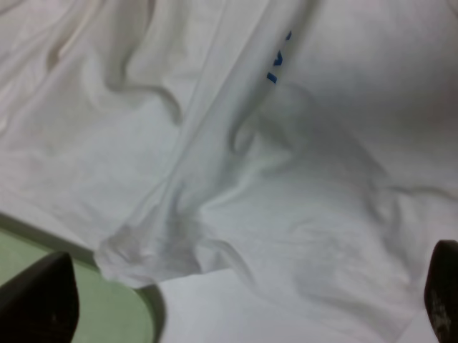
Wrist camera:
Tell me which way, left or right, the TCP should go for the tray at (108,317). -> left
Is the gripper lined up with the white short sleeve at (215,179) to within 2 cm? -> no
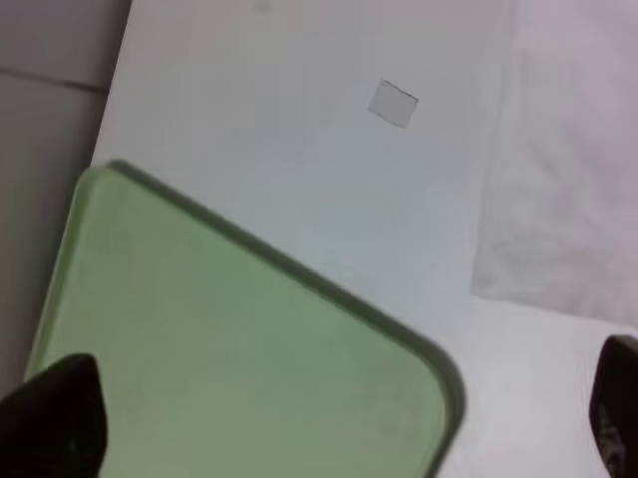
Tell me which way, left or right, the TCP should go for the tray at (248,349). -> left
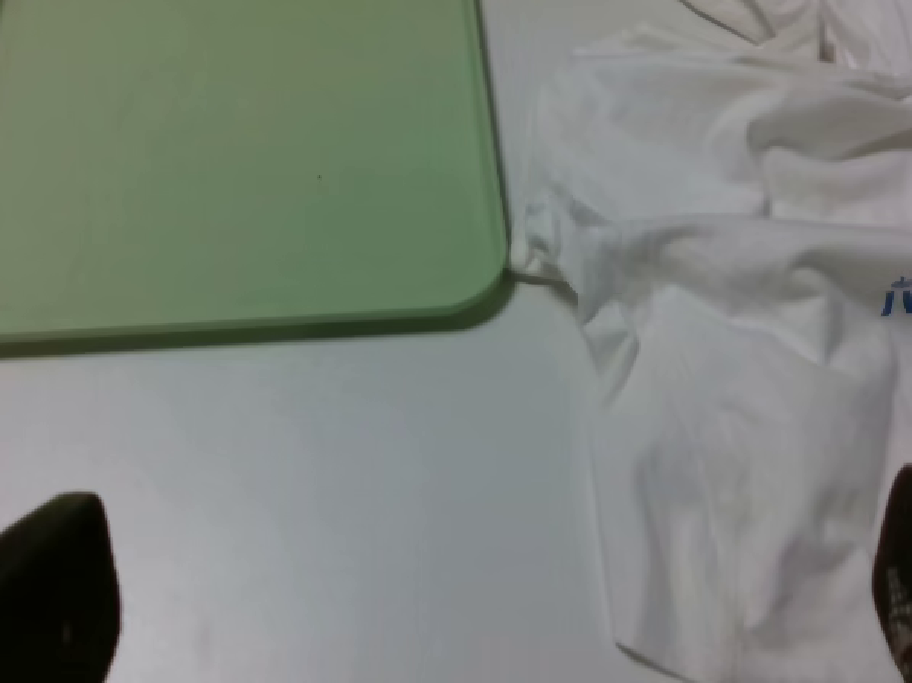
Tell me which way, left or right, the TCP should go for the tray at (270,471). -> left
